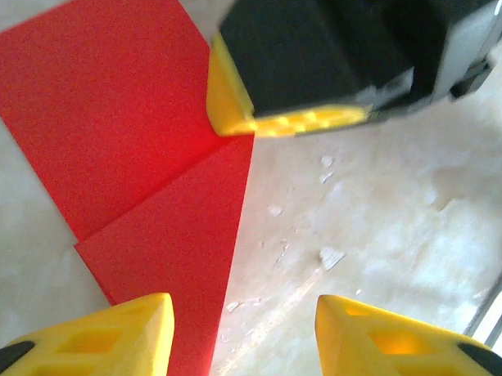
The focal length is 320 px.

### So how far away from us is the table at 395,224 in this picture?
20.8 cm or so.

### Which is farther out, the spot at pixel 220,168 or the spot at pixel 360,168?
My answer is the spot at pixel 360,168.

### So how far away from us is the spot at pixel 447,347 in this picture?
Somewhere near 6.4 cm.

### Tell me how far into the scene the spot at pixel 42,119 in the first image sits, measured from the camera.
That's 14.7 cm.

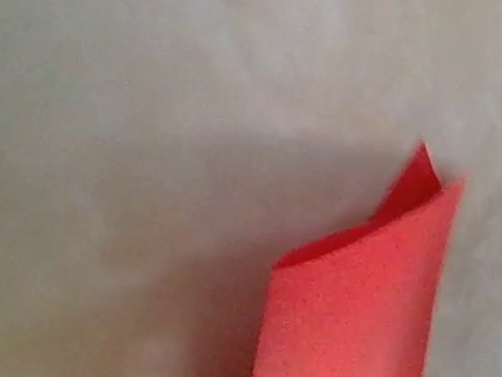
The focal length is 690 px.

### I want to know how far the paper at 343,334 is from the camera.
Close to 13.7 cm.

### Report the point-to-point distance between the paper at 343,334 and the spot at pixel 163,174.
Roughly 5.8 cm.

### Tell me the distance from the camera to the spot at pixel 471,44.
About 16.2 cm from the camera.

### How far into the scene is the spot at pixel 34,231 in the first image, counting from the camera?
Estimated at 13.8 cm.

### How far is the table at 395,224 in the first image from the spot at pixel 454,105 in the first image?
Close to 11.5 cm.

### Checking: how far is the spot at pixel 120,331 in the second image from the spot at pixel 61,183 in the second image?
About 2.5 cm.

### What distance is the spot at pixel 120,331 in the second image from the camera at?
The spot at pixel 120,331 in the second image sits about 10.0 cm away.

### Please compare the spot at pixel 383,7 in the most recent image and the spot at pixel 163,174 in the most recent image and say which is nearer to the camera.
Should be the spot at pixel 163,174 in the most recent image.

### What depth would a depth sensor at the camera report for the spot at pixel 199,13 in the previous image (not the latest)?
Around 18.7 cm.

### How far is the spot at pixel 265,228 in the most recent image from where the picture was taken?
The camera is 11.9 cm from the spot at pixel 265,228 in the most recent image.

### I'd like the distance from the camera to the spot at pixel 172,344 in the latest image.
10.8 cm, roughly.

